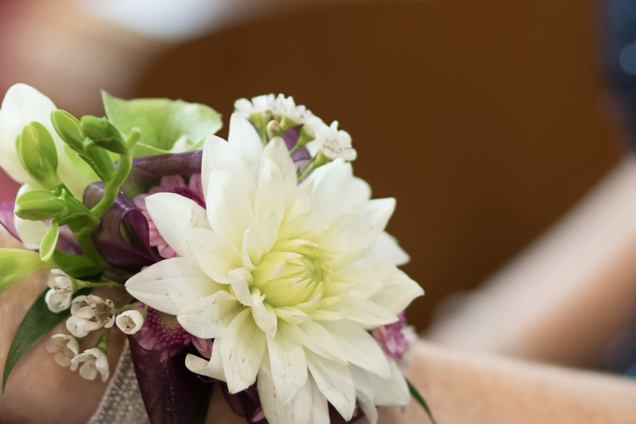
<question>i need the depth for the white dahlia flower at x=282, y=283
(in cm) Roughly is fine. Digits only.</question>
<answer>35</answer>
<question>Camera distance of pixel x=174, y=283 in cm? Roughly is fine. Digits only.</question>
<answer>34</answer>
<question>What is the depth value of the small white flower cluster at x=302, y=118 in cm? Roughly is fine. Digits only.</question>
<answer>37</answer>
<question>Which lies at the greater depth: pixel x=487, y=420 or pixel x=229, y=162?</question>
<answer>pixel x=487, y=420</answer>
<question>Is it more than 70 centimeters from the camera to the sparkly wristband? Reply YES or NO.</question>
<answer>NO</answer>
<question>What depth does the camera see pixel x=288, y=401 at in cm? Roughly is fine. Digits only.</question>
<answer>35</answer>
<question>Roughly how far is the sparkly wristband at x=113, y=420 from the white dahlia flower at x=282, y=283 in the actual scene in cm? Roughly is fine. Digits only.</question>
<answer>6</answer>
